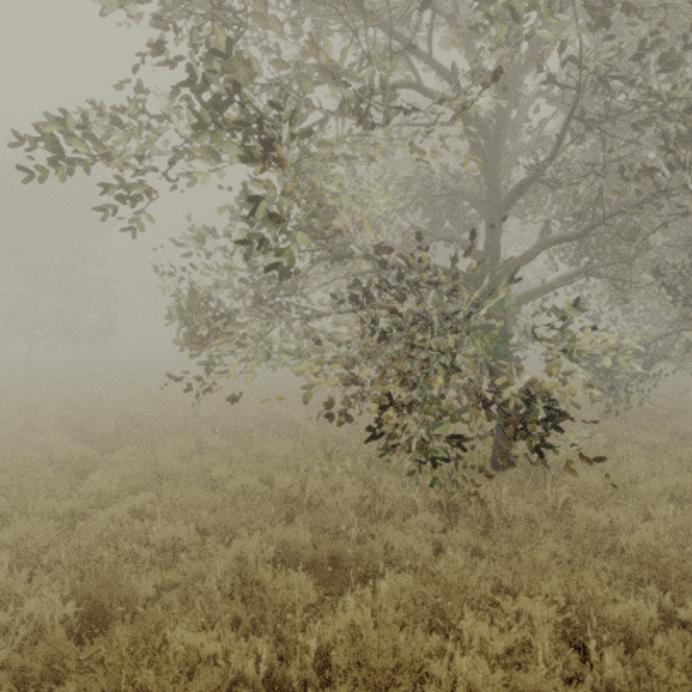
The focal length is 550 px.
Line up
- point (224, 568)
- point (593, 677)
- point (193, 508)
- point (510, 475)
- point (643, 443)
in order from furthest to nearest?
point (643, 443)
point (510, 475)
point (193, 508)
point (224, 568)
point (593, 677)

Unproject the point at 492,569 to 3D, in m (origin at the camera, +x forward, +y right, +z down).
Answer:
(5.92, 1.61, 2.43)

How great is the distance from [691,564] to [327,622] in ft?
12.6

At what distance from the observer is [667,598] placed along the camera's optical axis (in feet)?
17.0

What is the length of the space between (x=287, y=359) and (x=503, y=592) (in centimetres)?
460

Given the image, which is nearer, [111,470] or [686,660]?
[686,660]

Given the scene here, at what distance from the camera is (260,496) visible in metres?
8.41

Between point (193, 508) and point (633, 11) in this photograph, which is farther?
point (193, 508)

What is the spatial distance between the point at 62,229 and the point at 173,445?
2976 cm

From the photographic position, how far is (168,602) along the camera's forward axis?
550cm

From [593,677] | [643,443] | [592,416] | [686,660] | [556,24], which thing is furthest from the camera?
[592,416]

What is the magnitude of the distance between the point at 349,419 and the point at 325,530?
1456mm

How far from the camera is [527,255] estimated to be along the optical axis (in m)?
10.0

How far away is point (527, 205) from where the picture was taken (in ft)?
43.1

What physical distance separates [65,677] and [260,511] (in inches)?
141

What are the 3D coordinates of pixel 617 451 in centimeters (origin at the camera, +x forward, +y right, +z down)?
(1144, 583, 226)

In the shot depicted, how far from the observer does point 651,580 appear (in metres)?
5.67

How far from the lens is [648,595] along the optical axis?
5.35 meters

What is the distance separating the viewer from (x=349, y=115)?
6451mm

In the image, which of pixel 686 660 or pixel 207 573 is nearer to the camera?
pixel 686 660

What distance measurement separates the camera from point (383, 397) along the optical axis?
706 cm

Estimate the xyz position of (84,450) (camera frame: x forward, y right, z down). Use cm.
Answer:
(1101, -505, 202)

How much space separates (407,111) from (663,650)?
549 centimetres
